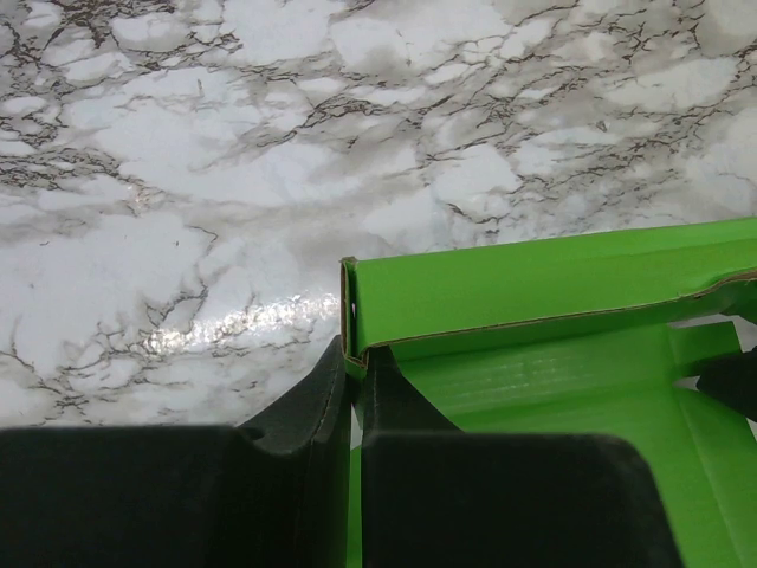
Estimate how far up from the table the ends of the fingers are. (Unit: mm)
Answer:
The drop is 77 mm.
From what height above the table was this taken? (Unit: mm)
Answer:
The camera is at 227 mm.
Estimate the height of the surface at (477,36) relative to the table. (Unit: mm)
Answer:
Its height is 0 mm.
